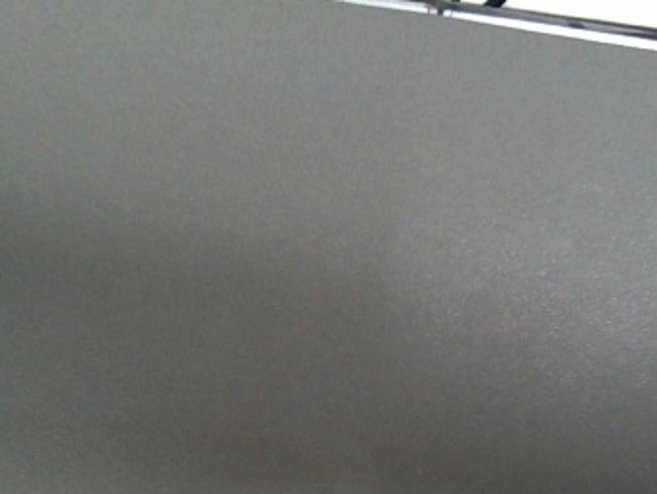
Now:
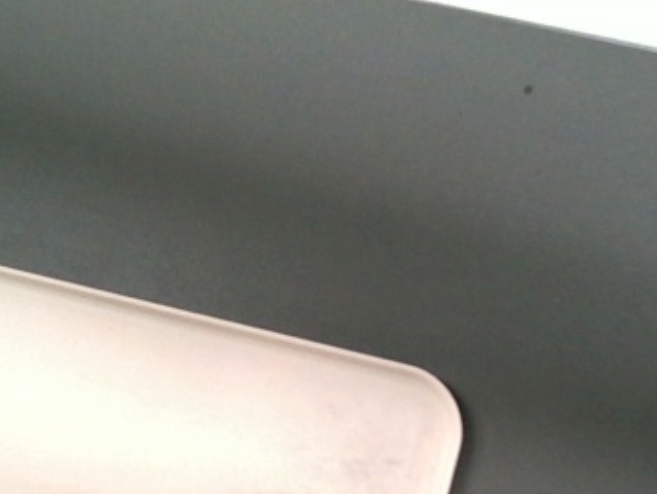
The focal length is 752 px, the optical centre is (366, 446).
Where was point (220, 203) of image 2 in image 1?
out of view
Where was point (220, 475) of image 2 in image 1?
out of view
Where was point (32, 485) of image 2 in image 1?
out of view
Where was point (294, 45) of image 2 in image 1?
out of view
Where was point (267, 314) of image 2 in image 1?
out of view
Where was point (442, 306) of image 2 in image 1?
out of view
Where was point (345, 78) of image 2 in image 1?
out of view
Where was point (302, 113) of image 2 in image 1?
out of view
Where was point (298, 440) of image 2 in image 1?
out of view
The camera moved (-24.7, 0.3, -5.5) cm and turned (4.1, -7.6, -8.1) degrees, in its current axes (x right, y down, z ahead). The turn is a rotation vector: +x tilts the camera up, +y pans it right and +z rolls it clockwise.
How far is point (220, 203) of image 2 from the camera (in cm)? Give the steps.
In image 1: out of view, so can't triangulate
Estimated depth: about 40.8 cm
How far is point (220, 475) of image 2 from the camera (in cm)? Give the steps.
In image 1: out of view, so can't triangulate
Estimated depth: about 40.8 cm
